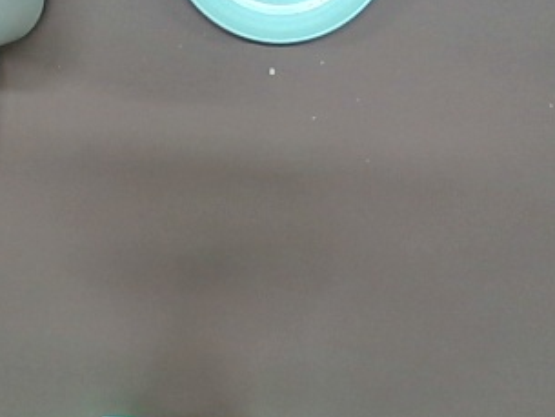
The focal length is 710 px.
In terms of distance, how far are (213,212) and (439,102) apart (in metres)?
0.236

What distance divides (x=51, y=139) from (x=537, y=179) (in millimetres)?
464

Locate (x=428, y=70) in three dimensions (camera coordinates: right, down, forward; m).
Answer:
(0.137, -0.127, 0.647)

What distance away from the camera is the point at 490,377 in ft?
2.496

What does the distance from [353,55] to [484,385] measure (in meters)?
0.376

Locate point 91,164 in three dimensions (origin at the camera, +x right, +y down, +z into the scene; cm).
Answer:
(-17.8, -4.2, 66.5)

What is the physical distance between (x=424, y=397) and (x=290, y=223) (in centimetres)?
24.6

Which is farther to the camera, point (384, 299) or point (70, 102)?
point (384, 299)

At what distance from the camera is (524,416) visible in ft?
2.552

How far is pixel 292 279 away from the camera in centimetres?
71.4

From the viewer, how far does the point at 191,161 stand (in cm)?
66.8

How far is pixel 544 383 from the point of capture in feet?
2.508

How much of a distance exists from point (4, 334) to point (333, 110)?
410 millimetres

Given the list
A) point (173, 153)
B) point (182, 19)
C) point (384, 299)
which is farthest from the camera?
point (384, 299)

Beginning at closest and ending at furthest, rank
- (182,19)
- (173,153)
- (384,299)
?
(182,19)
(173,153)
(384,299)

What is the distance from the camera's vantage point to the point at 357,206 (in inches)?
27.15

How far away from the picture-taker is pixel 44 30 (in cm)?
62.0

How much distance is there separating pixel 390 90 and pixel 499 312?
0.258 metres

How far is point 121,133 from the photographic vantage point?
65.6 cm

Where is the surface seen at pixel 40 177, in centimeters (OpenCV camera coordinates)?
(-22.9, -3.0, 66.7)

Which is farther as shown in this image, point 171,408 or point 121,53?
point 171,408

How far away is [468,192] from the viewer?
688 mm
